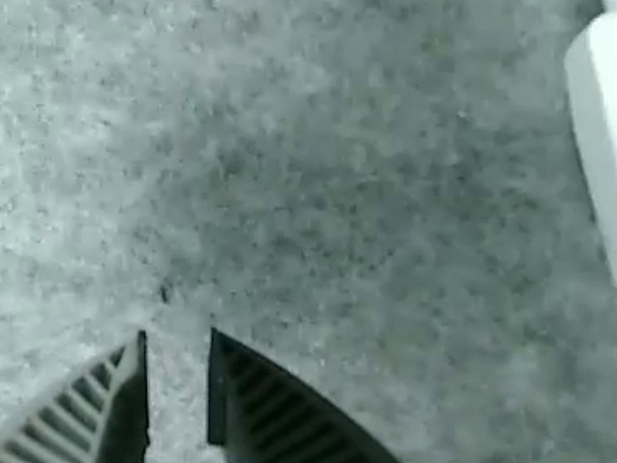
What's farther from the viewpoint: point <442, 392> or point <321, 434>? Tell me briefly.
Point <442, 392> is further away.

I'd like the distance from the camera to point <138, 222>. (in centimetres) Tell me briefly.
15.1 cm.

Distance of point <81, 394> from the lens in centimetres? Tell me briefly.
It's roughly 10.5 cm from the lens.

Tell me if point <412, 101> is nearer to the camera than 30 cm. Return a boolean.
True

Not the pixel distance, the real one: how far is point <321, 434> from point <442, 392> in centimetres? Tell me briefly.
Looks like 6.0 cm.

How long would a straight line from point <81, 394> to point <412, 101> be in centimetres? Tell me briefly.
About 8.6 cm, straight-line.

